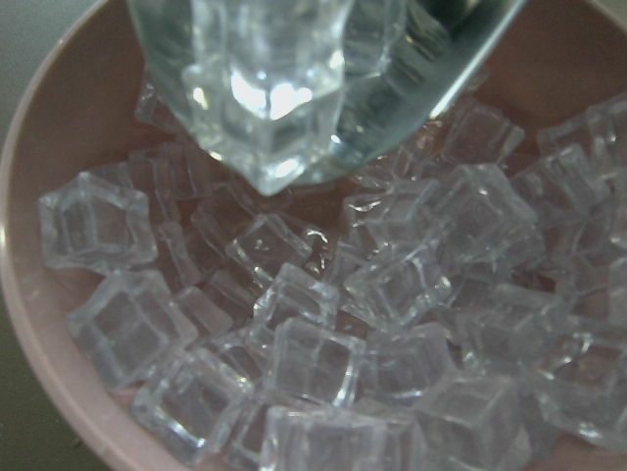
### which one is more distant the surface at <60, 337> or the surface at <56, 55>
the surface at <56, 55>

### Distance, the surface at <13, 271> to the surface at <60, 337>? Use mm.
22 mm

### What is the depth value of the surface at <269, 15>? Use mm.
137 mm

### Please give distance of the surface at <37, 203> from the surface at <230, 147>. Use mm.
62 mm

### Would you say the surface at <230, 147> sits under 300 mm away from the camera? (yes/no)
yes

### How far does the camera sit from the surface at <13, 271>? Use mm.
123 mm

